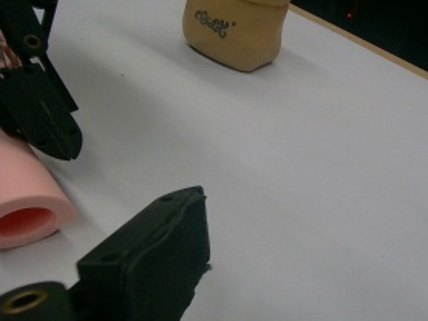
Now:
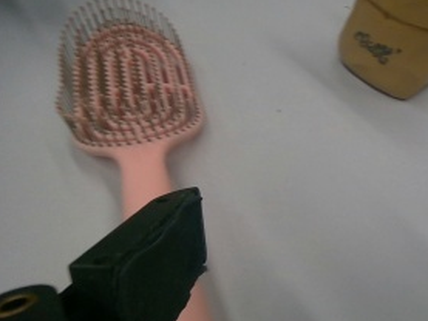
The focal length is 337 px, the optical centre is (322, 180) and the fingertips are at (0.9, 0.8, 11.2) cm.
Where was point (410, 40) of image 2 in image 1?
[242, 14]
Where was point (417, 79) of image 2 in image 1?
[255, 51]
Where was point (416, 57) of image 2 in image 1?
[250, 30]
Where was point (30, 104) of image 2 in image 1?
out of view
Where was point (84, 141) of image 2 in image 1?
out of view
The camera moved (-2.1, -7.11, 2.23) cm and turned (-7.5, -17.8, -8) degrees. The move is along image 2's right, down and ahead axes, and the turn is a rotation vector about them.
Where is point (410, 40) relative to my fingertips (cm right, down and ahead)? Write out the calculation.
Match in image 1: (242, 14)
Lens distortion: small
Corrected for the turn = (242, 14) rotated by (7.5, 17.8, 8) degrees = (374, -45)
Parallax in y = -45 − 40 = -85 px
Pixels from centre = -45 − 180 = -225 px
Depth = (focal length × move down − pixels from centre × move ahead) ÷ parallax = (337 × (-7.11) − (-225) × 2.23) ÷ (-85) = (-2396.07 − (-501.75)) ÷ (-85) = -1894.32 ÷ (-85) = 22.3 cm
Right of the camera = (x − centre x) × depth ÷ focal length = (410 − 322) × 22.3 ÷ 337 = 5.8 cm
Down from the camera = (y − centre y) × depth ÷ focal length = (40 − 180) × 22.3 ÷ 337 = -9.3 cm
From the fingertips = (right, down, depth) − fingertips = (5.8, -9.3, 22.3) − (0.9, 0.8, 11.2) = (4.9, -10.1, 11.1) cm
Between the fingers? no
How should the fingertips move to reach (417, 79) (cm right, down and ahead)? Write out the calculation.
Match in image 1: (255, 51)
Lens distortion: small
Corrected for the turn = (255, 51) rotated by (7.5, 17.8, 8) degrees = (383, -3)
Parallax in y = -3 − 79 = -82 px
Pixels from centre = -3 − 180 = -183 px
Depth = (focal length × move down − pixels from centre × move ahead) ÷ parallax = (337 × (-7.11) − (-183) × 2.23) ÷ (-82) = (-2396.07 − (-408.09)) ÷ (-82) = -1987.98 ÷ (-82) = 24.2 cm
Right of the camera = (x − centre x) × depth ÷ focal length = (417 − 322) × 24.2 ÷ 337 = 6.8 cm
Down from the camera = (y − centre y) × depth ÷ focal length = (79 − 180) × 24.2 ÷ 337 = -7.3 cm
From the fingertips = (right, down, depth) − fingertips = (6.8, -7.3, 24.2) − (0.9, 0.8, 11.2) = (5.9, -8.1, 13.0) cm
Between the fingers? no
